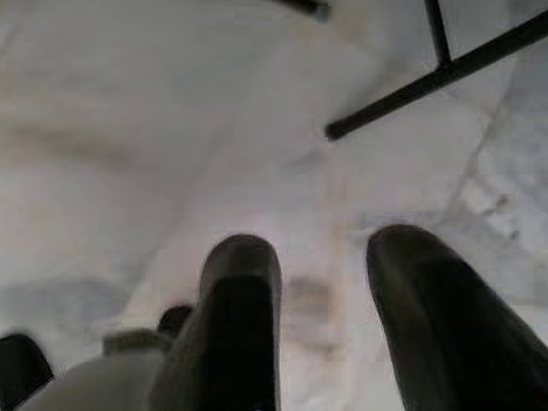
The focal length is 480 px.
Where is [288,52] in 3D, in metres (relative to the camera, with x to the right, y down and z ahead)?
(0.020, -0.211, 0.662)

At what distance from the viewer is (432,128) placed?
67.1cm

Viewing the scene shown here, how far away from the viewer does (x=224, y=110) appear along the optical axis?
65.2 cm

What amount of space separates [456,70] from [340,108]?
0.638 feet

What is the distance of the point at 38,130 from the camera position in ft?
2.12

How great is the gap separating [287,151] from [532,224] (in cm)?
36.5

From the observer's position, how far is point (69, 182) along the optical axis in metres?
0.64

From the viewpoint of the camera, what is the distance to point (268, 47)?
0.66 m

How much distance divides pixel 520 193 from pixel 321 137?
0.30 meters

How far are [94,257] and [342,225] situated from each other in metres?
0.34

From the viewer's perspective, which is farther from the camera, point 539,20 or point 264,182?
point 264,182

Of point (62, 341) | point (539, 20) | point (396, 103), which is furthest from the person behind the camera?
point (62, 341)

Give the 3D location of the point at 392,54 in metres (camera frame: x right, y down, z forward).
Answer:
(0.165, -0.209, 0.666)

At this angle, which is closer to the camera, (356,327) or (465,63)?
(465,63)

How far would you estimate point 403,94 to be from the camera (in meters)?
0.54

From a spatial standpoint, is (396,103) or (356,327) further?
(356,327)

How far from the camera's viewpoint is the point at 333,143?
66.0 centimetres

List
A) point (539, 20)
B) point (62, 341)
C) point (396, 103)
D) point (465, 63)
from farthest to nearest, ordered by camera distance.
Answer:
point (62, 341) → point (396, 103) → point (465, 63) → point (539, 20)

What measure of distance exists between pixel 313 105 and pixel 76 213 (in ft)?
1.16

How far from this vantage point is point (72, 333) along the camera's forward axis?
0.63 meters

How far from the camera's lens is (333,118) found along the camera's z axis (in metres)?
0.66

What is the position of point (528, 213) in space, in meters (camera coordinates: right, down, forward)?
(0.364, 0.012, 0.674)

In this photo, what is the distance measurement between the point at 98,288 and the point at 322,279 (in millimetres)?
303
